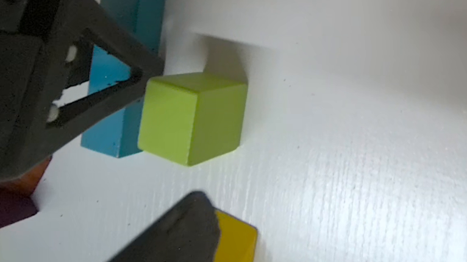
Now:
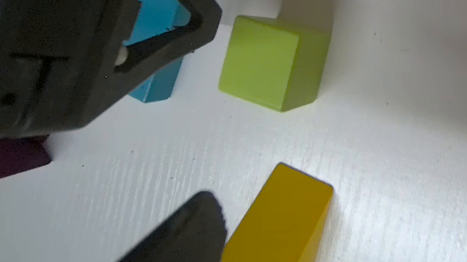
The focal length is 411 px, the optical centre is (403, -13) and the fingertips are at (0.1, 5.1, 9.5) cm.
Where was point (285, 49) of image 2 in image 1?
[187, 108]
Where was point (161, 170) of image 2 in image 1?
[121, 217]
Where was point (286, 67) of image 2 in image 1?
[189, 125]
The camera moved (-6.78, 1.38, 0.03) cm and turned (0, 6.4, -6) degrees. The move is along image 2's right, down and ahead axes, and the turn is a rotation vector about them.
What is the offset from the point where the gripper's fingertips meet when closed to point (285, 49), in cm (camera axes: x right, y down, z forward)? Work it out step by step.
Same point in image 1: (187, 108)
Lens distortion: small
Corrected for the turn = (187, 108) rotated by (0, -6.4, 6) degrees = (112, 89)
Parallax in x = 112 - 285 = -173 px
Pixels from centre = 112 - 403 = -291 px
Depth = (focal length * move right - pixels from centre * move ahead) / parallax = (411 * (-6.78) - (-291) * 0.03) / (-173) = (-2786.58 - (-8.73)) / (-173) = -2777.85 / (-173) = 16.1 cm
Right of the camera = (x - centre x) * depth / focal length = (285 - 403) * 16.1 / 411 = -4.6 cm
Down from the camera = (y - centre y) * depth / focal length = (49 - (-13)) * 16.1 / 411 = 2.4 cm
From the fingertips = (right, down, depth) - fingertips = (-4.6, 2.4, 16.1) - (0.1, 5.1, 9.5) = (-4.7, -2.7, 6.6) cm
Between the fingers? no
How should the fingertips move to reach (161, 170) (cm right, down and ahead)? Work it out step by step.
Same point in image 1: (121, 217)
Lens distortion: small
Corrected for the turn = (121, 217) rotated by (0, -6.4, 6) degrees = (22, 202)
Parallax in x = 22 - 161 = -139 px
Pixels from centre = 22 - 403 = -381 px
Depth = (focal length * move right - pixels from centre * move ahead) / parallax = (411 * (-6.78) - (-381) * 0.03) / (-139) = (-2786.58 - (-11.43)) / (-139) = -2775.15 / (-139) = 20.0 cm
Right of the camera: about -11.8 cm
Down from the camera: about 8.4 cm
From the fingertips = (right, down, depth) - fingertips = (-11.8, 8.4, 20.0) - (0.1, 5.1, 9.5) = (-11.9, 3.3, 10.5) cm
Between the fingers? no
